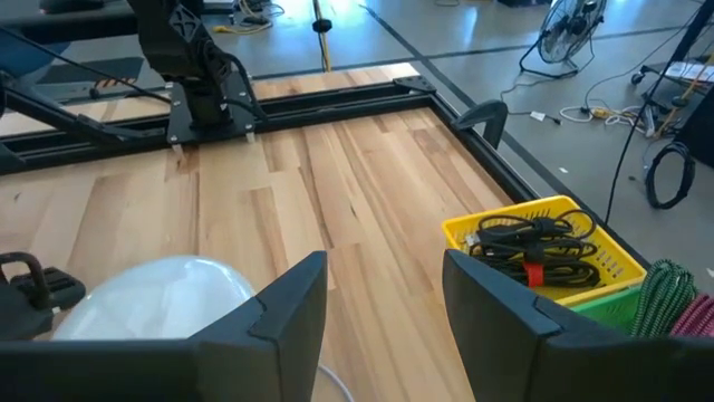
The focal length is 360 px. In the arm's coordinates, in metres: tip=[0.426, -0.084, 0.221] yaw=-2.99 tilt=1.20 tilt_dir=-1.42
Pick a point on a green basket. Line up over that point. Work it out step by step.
Green basket: pixel (610, 310)
Where the gripper would land: below the image
Error right in the image ≈ 0.205 m
Error up in the image ≈ 0.094 m
Image right, in the arm's axes = (cos(yaw), sin(yaw)) = (cos(-2.99), sin(-2.99)) = (-0.989, -0.151)
Image up, in the arm's axes = (-sin(yaw), cos(yaw)) = (0.151, -0.989)
Move = error right × image right + error up × image up = 0.205 × (-0.989, -0.151) + 0.094 × (0.151, -0.989) = (-0.189, -0.124) m
New position = tip + move = (0.426, -0.084) + (-0.189, -0.124) = (0.237, -0.208) m
Distance to move = √((-0.189)² + (-0.124)²) = 0.226 m
Lined up to begin with (within 0.02 m)? 0.226 ≥ 0.02, so no
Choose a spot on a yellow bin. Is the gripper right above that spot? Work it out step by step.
Yellow bin: pixel (623, 273)
Where the gripper would land: below the image
Error right in the image ≈ 0.239 m
Error up in the image ≈ 0.135 m
Image right, in the arm's axes = (cos(yaw), sin(yaw)) = (cos(-2.99), sin(-2.99)) = (-0.989, -0.151)
Image up, in the arm's axes = (-sin(yaw), cos(yaw)) = (0.151, -0.989)
Move = error right × image right + error up × image up = 0.239 × (-0.989, -0.151) + 0.135 × (0.151, -0.989) = (-0.216, -0.170) m
New position = tip + move = (0.426, -0.084) + (-0.216, -0.170) = (0.210, -0.254) m
Distance to move = √((-0.216)² + (-0.170)²) = 0.275 m
Lined up (within 0.02 m)? 0.275 ≥ 0.02, so no
